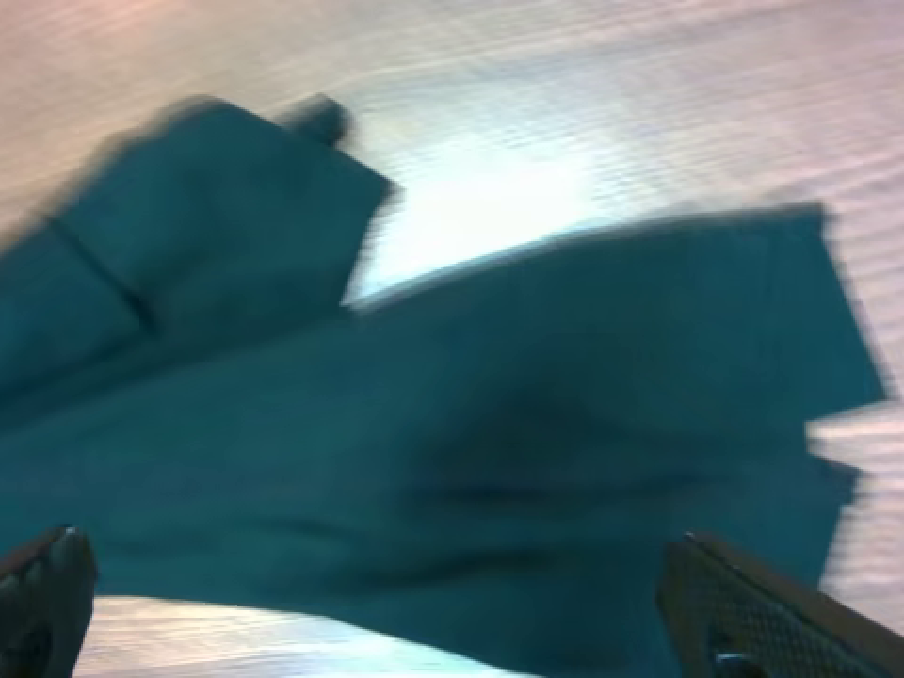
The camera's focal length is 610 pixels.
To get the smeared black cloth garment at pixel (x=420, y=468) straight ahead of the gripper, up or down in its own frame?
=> down
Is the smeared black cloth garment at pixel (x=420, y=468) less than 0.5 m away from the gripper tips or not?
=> yes
